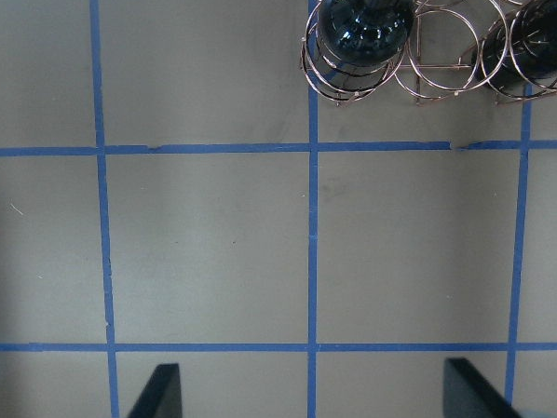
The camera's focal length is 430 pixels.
The camera sees the basket at (442, 73) at a depth of 18.7 inches.
The segment joining the basket at (442, 73) and point (426, 114) has a length of 1.9 inches.
The estimated depth of point (426, 114) from the camera is 18.9 inches.
Looking at point (367, 37) and point (441, 316), the camera sits closer to point (367, 37).
The camera is separated from point (334, 408) by 20.7 inches.
The photo places point (441, 304) at a depth of 19.9 inches.
Between point (506, 61) and point (170, 98), the lens is nearest to point (506, 61).
